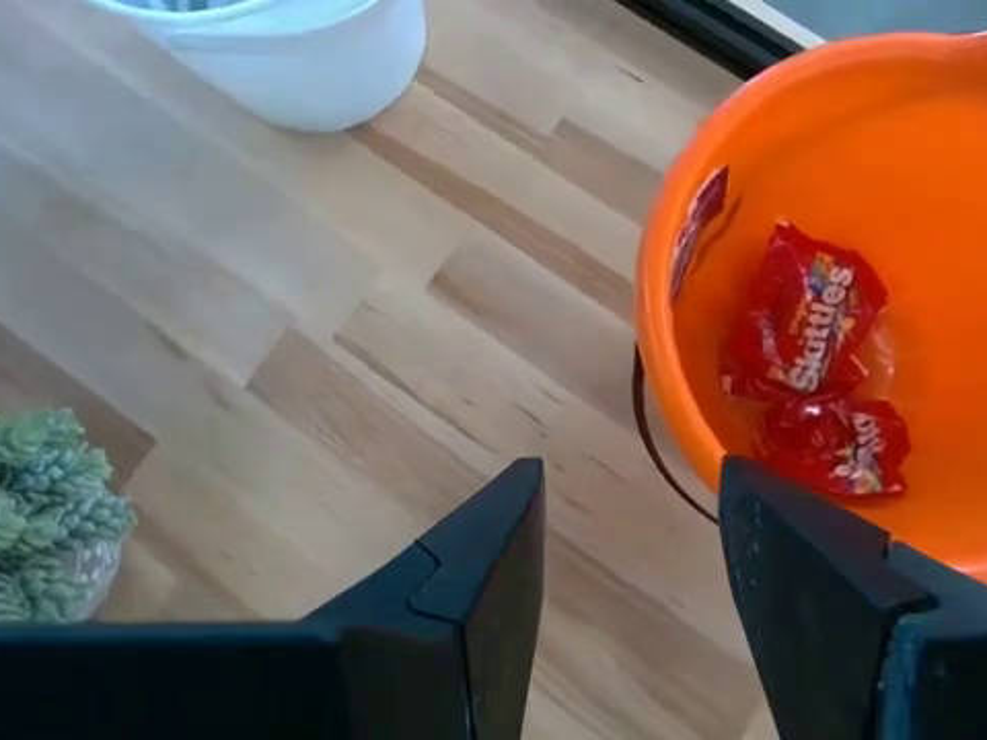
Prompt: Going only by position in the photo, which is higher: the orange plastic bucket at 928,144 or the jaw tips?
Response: The orange plastic bucket at 928,144

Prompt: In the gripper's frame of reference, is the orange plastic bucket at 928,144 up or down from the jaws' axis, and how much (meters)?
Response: Up 0.048m

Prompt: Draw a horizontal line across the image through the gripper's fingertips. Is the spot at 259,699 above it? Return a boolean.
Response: False

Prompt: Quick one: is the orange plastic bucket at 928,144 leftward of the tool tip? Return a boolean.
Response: False

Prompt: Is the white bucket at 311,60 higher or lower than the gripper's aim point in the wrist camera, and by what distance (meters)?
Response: Up 0.079m

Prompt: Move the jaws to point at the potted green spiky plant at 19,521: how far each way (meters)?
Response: Left 0.199m, down 0.069m

